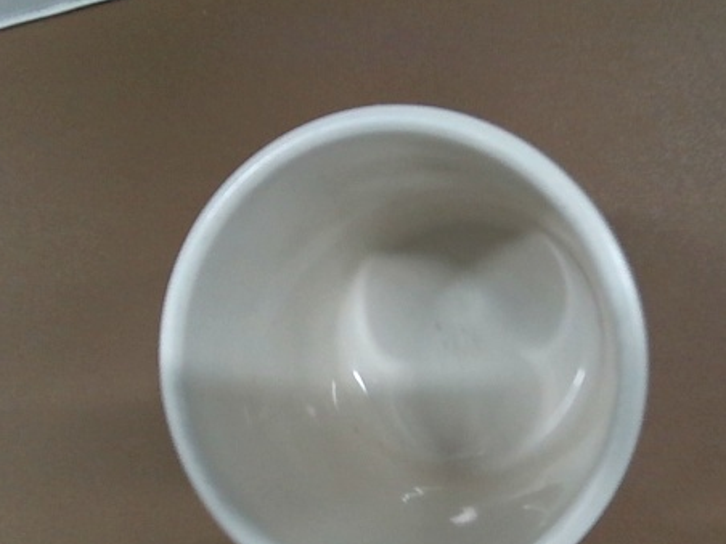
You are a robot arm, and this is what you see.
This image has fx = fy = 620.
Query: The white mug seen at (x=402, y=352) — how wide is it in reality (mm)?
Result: 94 mm.
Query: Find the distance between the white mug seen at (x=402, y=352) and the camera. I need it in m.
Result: 0.196 m.
